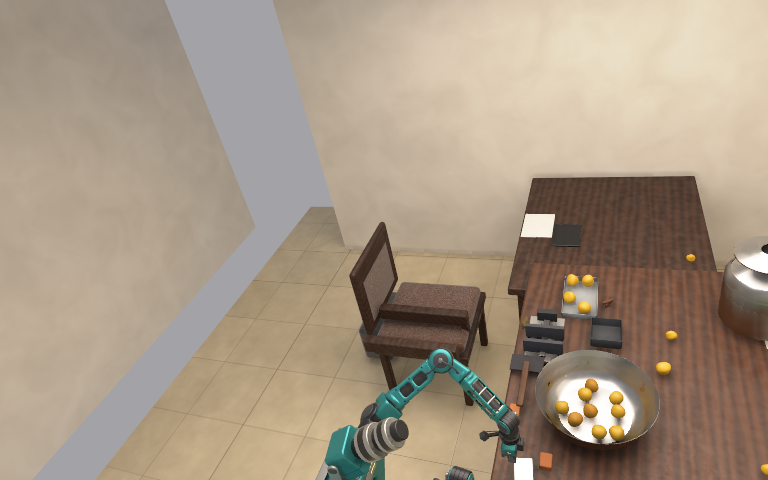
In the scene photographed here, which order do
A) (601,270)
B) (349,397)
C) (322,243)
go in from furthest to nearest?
(322,243)
(349,397)
(601,270)

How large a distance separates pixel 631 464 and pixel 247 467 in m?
2.119

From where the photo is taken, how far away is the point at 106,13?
12.130 feet

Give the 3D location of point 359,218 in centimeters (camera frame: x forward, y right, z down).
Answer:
(446.6, -20.8, -18.2)

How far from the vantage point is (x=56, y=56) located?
337.0cm

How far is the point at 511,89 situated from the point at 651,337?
179.9 cm

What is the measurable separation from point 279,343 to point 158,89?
2.208 metres

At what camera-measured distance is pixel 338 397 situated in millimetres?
3360

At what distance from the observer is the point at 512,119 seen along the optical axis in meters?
3.517

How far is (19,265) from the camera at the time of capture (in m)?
3.195

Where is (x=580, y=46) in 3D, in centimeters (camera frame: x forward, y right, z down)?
(311.7, 116.2, -114.4)

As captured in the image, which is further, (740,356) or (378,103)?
(378,103)

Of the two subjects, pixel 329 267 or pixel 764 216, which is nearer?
pixel 764 216

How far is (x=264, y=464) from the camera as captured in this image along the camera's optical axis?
10.049 feet

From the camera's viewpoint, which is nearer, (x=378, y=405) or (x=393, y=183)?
(x=378, y=405)

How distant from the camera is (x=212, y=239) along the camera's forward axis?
478.7cm

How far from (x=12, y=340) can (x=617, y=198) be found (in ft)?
12.470

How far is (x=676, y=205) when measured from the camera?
312.7 cm

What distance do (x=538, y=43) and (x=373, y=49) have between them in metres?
1.070

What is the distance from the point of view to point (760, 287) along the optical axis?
209.6cm

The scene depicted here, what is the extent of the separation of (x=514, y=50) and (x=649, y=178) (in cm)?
120.8

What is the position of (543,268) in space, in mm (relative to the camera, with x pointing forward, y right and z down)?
(2856, 864, 154)

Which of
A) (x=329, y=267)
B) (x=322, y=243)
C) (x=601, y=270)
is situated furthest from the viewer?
(x=322, y=243)
